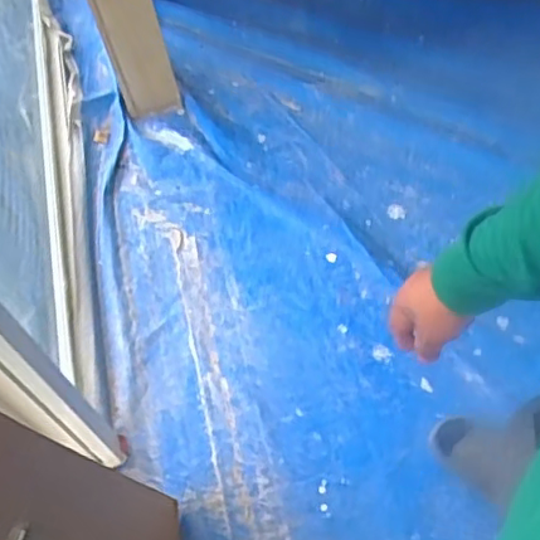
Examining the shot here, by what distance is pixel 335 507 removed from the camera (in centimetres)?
134.3

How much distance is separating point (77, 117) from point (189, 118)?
0.290 meters

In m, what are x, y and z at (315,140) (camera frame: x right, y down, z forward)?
(0.115, -0.329, 1.823)

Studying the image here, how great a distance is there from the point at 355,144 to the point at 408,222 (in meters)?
0.264

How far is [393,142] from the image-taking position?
1.745 meters

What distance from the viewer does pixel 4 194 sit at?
6.005 feet

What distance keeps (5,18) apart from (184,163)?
1.757ft

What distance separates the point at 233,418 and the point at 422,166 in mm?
734

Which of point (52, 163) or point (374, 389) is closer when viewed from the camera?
point (374, 389)

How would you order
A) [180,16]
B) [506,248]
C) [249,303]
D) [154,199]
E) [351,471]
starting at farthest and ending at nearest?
[180,16] > [154,199] > [249,303] > [351,471] > [506,248]

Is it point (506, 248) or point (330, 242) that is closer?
point (506, 248)

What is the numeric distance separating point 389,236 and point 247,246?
0.324m

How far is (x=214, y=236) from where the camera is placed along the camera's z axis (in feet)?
5.529

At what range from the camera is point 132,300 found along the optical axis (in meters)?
1.617

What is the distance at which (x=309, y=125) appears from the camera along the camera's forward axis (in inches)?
73.06

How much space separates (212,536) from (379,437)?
0.365 m

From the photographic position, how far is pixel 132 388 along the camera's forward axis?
1499 millimetres

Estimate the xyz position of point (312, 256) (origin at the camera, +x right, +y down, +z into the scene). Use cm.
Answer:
(9.6, -3.1, 161.2)

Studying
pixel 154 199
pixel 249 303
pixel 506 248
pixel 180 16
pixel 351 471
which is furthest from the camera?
pixel 180 16

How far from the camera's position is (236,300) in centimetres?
157.7

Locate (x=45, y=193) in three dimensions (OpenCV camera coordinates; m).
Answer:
(-0.552, -0.189, 1.783)

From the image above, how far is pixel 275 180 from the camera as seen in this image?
173.5 centimetres

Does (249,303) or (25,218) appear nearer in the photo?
(249,303)
